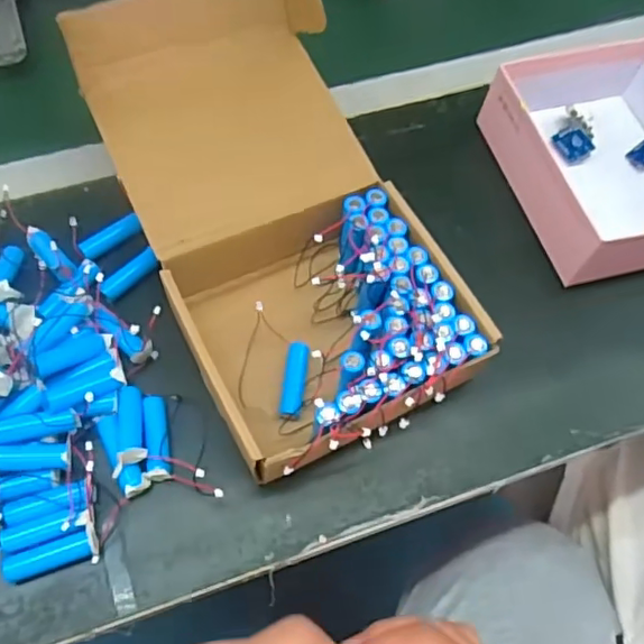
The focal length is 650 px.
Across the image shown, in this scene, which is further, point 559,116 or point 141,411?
point 559,116

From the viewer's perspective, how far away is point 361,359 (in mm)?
381

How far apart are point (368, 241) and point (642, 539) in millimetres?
399

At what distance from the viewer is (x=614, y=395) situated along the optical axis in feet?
1.444

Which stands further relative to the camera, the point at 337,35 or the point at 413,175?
the point at 337,35

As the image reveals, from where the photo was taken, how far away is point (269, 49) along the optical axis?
44.9 centimetres

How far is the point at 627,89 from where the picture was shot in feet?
1.800

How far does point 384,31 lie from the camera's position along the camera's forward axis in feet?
2.360

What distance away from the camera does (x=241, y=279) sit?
452 mm

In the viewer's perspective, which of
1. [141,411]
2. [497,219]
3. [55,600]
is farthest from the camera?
[497,219]

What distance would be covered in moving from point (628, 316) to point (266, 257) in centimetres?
25.5

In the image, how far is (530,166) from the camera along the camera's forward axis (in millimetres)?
480

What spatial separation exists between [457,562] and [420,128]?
36.8 cm

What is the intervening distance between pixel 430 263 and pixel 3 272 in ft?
0.907

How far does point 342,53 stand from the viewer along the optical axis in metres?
0.720

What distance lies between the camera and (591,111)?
54.3cm

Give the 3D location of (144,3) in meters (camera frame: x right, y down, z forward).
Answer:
(-0.117, -0.209, 0.425)

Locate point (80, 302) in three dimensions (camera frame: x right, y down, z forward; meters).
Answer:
(-0.157, -0.013, 0.414)

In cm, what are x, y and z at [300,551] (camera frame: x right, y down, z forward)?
(-1.3, 13.3, 37.6)

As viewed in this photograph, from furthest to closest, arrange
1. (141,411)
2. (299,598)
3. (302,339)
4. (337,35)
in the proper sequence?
(299,598) → (337,35) → (302,339) → (141,411)

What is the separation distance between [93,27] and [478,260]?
30.7 centimetres

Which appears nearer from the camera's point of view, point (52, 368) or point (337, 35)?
point (52, 368)

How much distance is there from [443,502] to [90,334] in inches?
9.58
